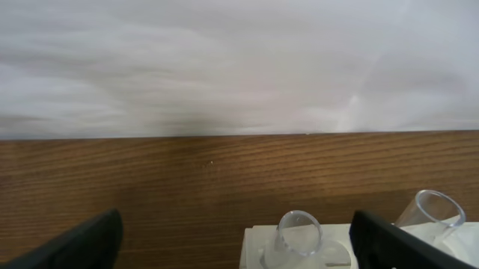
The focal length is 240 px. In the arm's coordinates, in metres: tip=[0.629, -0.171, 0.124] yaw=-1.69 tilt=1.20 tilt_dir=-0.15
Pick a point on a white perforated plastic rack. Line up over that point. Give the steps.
White perforated plastic rack: at (258, 250)
Where the gripper would land: below the image
Gap right in the image ≈ 0.014 m
Gap up in the image ≈ 0.002 m
Image right, in the arm's axes = (cos(yaw), sin(yaw)) = (cos(-1.69), sin(-1.69)) = (-0.119, -0.993)
Image up, in the arm's axes = (-sin(yaw), cos(yaw)) = (0.993, -0.119)
Move = gap right × image right + gap up × image up = 0.014 × (-0.119, -0.993) + 0.002 × (0.993, -0.119) = (0.000, -0.014) m
Target = tip + move = (0.629, -0.171) + (0.000, -0.014) = (0.629, -0.185) m
Length of the move = √(0.000² + (-0.014)²) = 0.014 m
Already lined up (within 0.02 m)? 0.014 < 0.02, so yes
